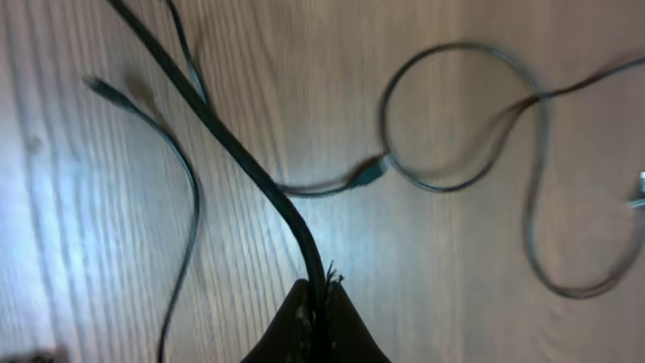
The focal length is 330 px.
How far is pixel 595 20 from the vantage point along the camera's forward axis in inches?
12.46

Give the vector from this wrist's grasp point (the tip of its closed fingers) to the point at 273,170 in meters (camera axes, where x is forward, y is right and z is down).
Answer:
(0.182, -0.042, -0.043)

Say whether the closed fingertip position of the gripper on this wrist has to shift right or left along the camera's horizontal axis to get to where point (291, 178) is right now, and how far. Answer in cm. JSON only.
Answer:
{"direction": "left", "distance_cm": 2.7}

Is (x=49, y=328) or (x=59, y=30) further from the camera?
(x=49, y=328)

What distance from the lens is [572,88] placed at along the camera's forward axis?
0.323m

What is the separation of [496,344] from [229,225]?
1.024 ft

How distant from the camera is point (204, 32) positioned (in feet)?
0.819

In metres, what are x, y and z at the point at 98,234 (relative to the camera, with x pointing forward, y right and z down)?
(0.257, -0.179, 0.041)

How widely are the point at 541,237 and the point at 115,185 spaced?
0.408 meters

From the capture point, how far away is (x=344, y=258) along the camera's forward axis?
302 mm

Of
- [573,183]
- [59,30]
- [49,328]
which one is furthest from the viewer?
[573,183]

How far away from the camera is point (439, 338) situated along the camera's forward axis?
1.108 ft

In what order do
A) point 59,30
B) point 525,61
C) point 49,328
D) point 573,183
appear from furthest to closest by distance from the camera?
point 573,183, point 525,61, point 49,328, point 59,30

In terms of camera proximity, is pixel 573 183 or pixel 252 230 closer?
pixel 252 230

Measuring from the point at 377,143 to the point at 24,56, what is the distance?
0.272 metres

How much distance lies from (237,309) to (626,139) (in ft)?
1.424

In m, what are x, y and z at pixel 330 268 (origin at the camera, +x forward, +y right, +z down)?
(0.300, 0.006, 0.079)

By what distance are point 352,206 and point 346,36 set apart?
0.145 meters

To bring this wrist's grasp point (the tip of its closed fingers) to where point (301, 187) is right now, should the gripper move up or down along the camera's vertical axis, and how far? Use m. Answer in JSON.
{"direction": "up", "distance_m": 0.030}

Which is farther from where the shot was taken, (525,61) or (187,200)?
(525,61)

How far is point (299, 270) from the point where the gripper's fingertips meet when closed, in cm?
20.5

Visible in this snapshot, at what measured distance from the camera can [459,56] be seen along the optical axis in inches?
11.57

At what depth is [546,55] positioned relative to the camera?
31.2 centimetres

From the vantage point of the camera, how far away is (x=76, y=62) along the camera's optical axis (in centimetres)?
23.6

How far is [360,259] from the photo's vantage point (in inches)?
12.01

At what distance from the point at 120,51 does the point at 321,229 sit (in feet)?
0.691

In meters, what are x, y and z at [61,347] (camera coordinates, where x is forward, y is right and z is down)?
(0.265, -0.214, 0.135)
